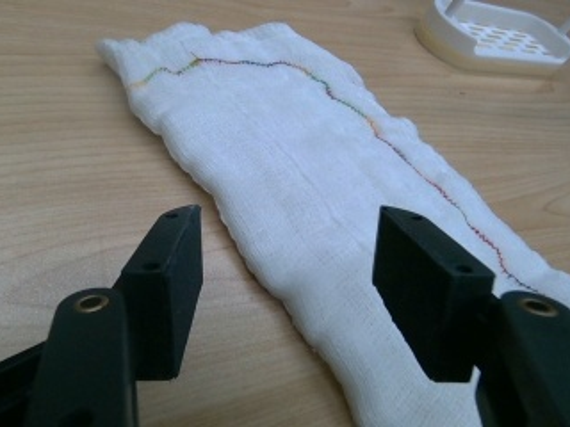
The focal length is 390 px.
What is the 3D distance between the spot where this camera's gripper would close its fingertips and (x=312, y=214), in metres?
0.060

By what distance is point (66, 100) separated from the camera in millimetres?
169

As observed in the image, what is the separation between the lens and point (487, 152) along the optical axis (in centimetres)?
27.0

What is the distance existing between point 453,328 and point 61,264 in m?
0.121

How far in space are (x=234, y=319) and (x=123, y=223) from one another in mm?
56

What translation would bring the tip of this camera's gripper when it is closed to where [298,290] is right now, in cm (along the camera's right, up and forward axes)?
(0.5, -2.2, 3.6)

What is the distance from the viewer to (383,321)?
14.9 cm

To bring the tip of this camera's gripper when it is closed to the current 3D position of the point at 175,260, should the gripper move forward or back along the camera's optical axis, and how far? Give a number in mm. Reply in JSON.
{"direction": "back", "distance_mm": 41}

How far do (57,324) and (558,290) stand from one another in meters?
0.227

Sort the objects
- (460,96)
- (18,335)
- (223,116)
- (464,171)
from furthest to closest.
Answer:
1. (460,96)
2. (464,171)
3. (223,116)
4. (18,335)

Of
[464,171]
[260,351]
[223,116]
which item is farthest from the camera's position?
[464,171]

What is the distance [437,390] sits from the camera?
128mm

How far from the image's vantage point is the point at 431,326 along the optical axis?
78mm

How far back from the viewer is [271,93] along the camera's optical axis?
0.210m

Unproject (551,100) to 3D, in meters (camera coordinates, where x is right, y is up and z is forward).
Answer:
(0.236, 0.101, 0.362)

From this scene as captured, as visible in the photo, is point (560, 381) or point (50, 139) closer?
point (560, 381)

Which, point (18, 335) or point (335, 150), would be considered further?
point (335, 150)

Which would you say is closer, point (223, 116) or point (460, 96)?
point (223, 116)

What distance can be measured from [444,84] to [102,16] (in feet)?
0.804

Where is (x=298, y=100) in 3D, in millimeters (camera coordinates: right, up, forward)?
(7, 62, 215)

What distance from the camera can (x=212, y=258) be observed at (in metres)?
0.153

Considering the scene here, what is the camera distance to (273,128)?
0.641ft

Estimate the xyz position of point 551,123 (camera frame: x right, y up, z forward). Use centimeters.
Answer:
(21.7, 7.4, 33.3)

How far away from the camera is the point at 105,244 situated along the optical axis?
138 millimetres

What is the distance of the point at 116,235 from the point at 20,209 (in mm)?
35

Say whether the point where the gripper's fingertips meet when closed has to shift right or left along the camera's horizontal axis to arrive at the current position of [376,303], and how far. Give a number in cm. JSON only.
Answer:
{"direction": "right", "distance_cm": 3.5}
